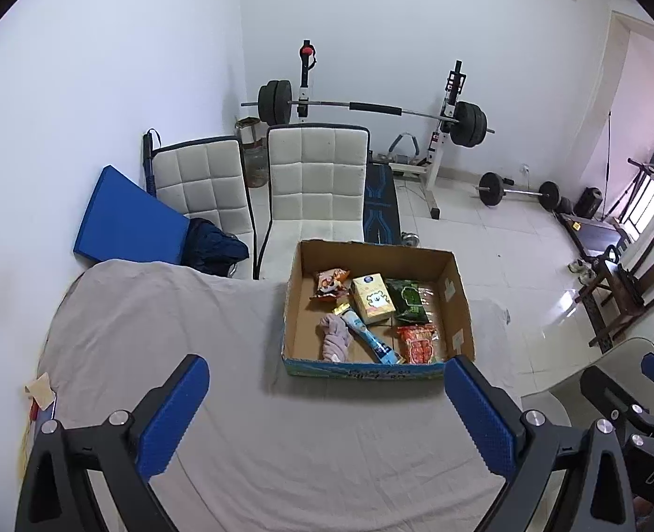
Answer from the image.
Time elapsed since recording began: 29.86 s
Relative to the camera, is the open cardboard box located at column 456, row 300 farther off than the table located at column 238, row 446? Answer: yes
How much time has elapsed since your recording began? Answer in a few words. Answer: 29.86 seconds
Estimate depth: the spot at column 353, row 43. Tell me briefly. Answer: 1495mm.
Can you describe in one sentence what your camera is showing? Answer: An open cardboard box holding several packets, a small box, a tube and a bundled cloth sits on a grey-covered surface, with two chairs and gym equipment in the white room behind it and black and blue grippers in the foreground.
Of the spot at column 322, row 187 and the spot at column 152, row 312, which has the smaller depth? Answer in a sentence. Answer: The spot at column 152, row 312 sits closer.
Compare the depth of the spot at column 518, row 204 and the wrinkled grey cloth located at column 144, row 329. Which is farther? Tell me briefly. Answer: The spot at column 518, row 204.
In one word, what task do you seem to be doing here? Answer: Sorting
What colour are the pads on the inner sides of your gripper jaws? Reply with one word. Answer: Blue
